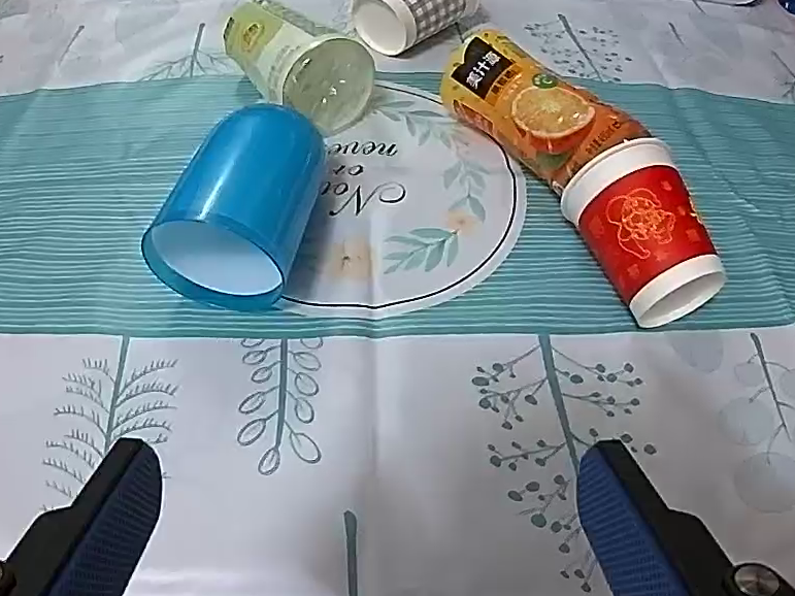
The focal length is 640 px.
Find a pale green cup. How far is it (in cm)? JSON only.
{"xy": [299, 64], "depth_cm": 35.5}
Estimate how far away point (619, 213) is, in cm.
29.0
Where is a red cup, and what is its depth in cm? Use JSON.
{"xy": [650, 229], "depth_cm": 28.0}
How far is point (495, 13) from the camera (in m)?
0.508
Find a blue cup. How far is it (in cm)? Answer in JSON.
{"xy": [237, 203], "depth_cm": 28.0}
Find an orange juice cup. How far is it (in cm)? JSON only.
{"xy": [536, 110], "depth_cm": 33.6}
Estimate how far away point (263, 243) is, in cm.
27.6
